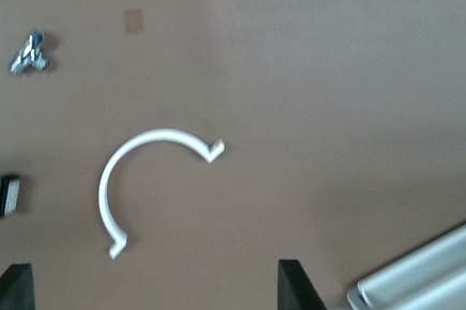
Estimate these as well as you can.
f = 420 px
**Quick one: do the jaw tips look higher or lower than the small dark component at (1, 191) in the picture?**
Lower.

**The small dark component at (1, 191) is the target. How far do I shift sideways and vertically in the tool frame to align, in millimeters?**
Left by 208 millimeters and down by 60 millimeters.

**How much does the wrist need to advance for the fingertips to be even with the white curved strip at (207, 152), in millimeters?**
354 millimeters.

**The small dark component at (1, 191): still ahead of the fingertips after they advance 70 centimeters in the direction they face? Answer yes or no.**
No.

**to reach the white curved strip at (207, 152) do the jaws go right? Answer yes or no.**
Yes.

